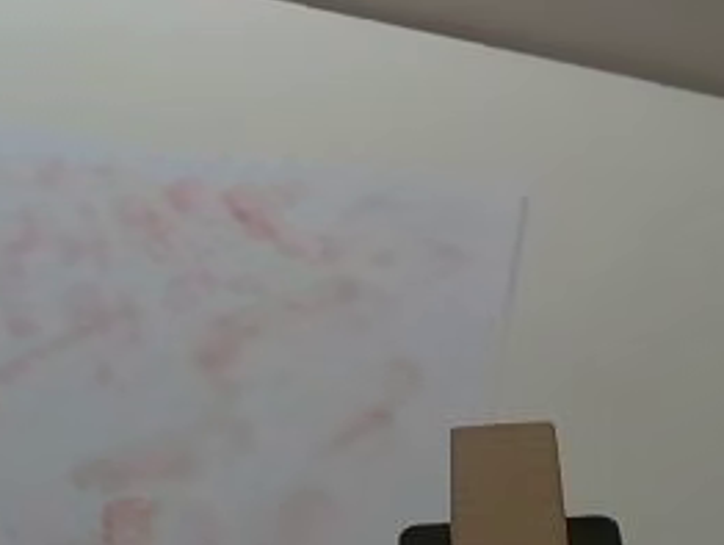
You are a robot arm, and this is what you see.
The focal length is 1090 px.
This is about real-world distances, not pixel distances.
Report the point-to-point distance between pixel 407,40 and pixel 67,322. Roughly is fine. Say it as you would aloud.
Twenty-one centimetres

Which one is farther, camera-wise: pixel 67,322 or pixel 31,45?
Pixel 31,45

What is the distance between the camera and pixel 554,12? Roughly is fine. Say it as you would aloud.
Forty-five centimetres

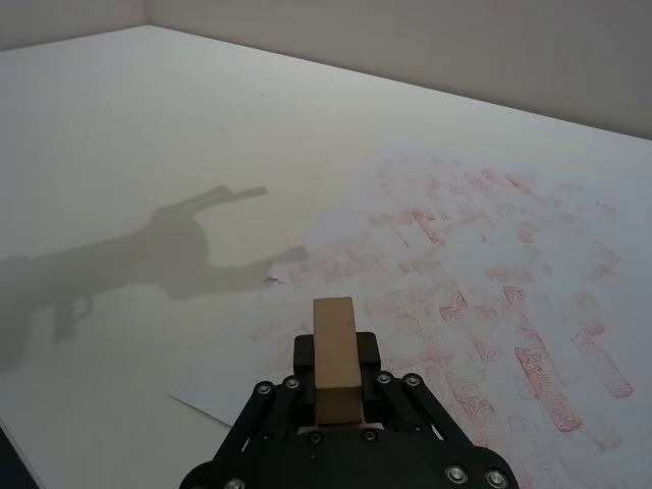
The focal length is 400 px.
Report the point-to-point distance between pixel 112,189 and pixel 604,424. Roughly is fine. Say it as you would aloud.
Thirty-five centimetres

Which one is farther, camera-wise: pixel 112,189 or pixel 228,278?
Pixel 112,189

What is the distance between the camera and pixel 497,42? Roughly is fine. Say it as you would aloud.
Forty-two centimetres

